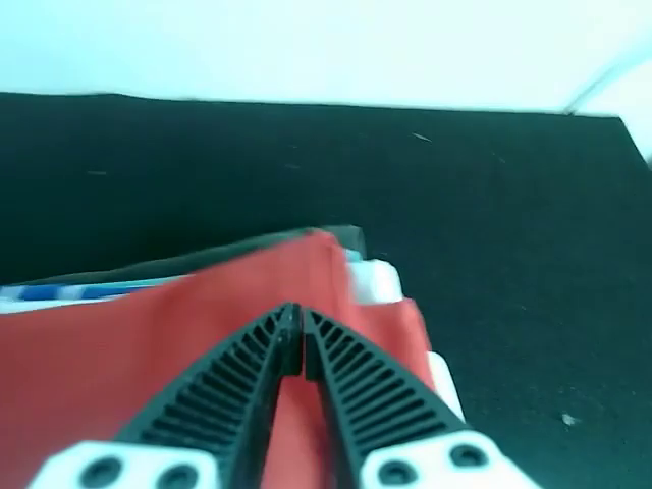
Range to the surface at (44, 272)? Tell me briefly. Estimated at 230 millimetres.
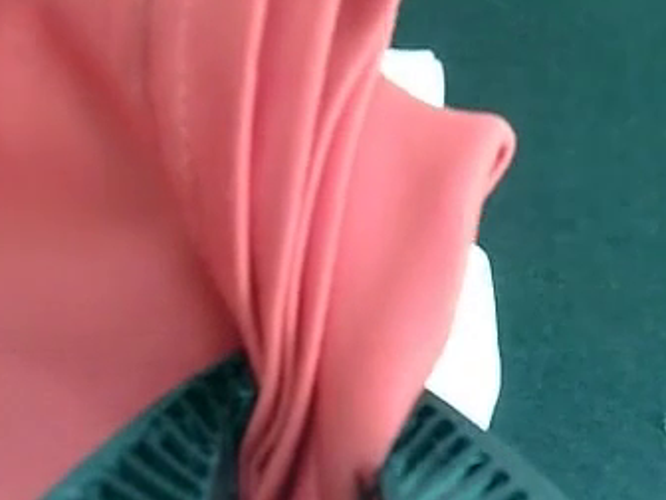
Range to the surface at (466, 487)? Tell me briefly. Estimated at 98 millimetres.
